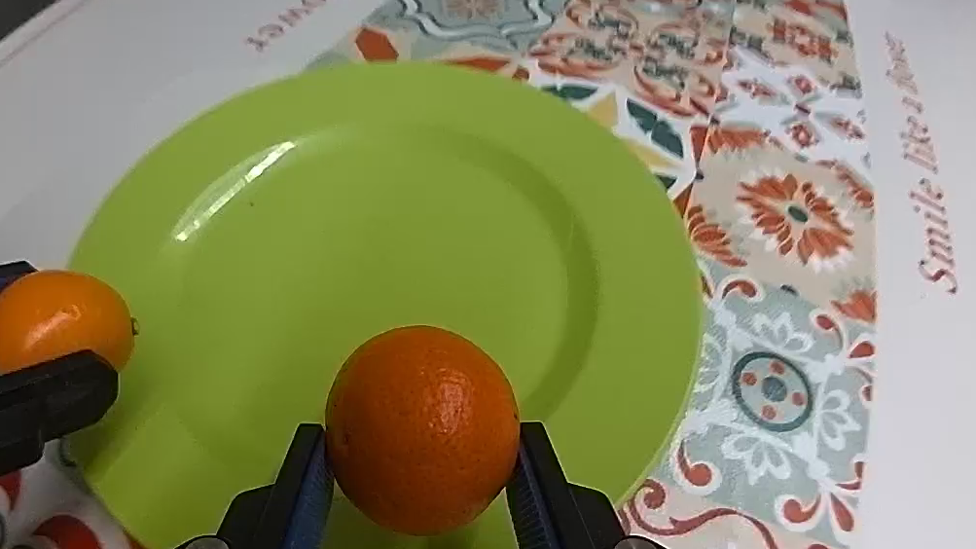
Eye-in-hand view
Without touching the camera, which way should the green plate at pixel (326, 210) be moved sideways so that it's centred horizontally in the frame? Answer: right
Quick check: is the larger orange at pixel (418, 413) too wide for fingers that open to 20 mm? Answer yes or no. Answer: Yes
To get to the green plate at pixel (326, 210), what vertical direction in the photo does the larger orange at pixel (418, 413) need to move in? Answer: up
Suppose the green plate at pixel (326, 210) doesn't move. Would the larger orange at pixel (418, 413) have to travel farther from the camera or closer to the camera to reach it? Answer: farther
